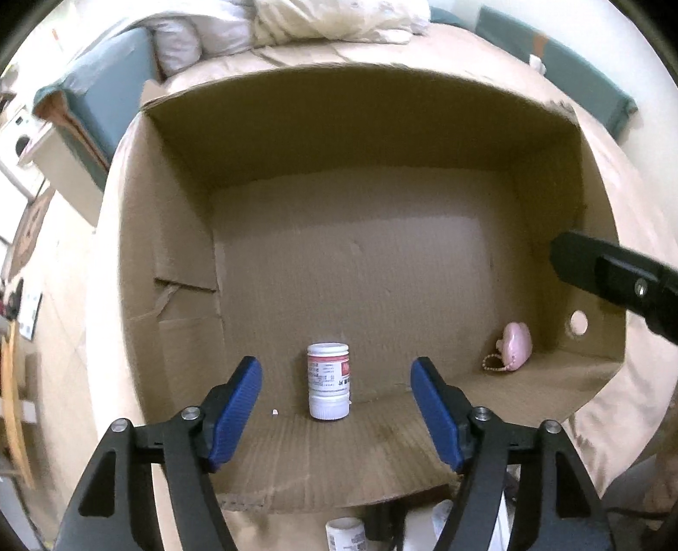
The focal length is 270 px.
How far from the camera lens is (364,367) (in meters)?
0.175

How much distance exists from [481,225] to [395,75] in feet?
0.477

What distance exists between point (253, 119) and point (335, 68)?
0.050 metres

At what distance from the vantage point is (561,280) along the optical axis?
0.545 ft

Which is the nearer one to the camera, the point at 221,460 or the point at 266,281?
the point at 221,460

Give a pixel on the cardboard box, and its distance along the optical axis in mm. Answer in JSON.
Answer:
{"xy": [361, 263], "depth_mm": 185}

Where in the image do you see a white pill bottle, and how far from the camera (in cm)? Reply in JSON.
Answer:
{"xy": [328, 380], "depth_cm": 14.9}

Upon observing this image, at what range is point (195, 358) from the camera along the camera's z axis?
125 millimetres

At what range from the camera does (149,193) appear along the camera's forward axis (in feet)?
0.313

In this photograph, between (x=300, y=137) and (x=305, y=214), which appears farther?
(x=305, y=214)

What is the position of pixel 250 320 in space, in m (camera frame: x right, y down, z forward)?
(-0.061, 0.031, 0.174)

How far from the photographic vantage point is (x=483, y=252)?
19.4 cm

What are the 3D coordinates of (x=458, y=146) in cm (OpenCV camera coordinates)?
(8.8, -9.6, 16.6)

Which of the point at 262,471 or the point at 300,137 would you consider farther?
the point at 300,137

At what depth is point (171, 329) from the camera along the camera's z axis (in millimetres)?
106

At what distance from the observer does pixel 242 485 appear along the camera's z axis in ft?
0.286

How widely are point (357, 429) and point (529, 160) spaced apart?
25.2 centimetres

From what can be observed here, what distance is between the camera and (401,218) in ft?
0.627

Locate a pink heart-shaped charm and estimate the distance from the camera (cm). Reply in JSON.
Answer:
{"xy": [515, 346], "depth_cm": 16.2}

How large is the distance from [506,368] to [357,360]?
0.113m
